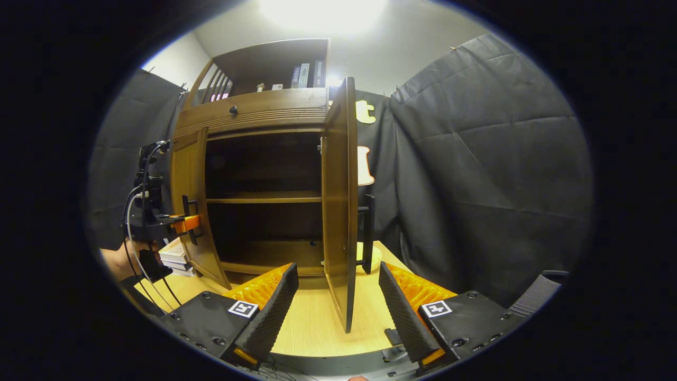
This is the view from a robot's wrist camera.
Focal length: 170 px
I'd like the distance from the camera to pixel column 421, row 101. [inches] Approximately 35.0in.
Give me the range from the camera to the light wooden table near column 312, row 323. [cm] It's 35.4cm away.
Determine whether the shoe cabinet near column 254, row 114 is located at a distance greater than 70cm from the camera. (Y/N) N
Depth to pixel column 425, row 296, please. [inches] Maybe 3.1in.
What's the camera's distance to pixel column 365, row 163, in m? Somewhere near 1.284m.
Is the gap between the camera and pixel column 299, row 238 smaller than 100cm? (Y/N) Y
